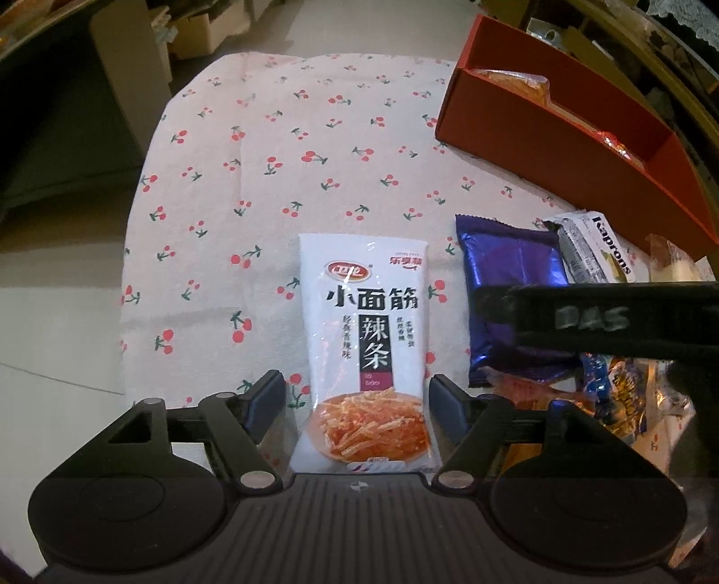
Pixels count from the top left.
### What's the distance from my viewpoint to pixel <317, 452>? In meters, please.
Somewhere near 0.123 m.

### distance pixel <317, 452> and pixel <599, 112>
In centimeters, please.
~44.1 cm

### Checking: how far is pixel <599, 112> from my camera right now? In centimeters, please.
Around 27.3 cm.

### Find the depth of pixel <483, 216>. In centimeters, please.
About 21.2 cm from the camera.

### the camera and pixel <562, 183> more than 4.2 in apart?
yes

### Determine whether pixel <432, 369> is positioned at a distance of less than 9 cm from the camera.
no

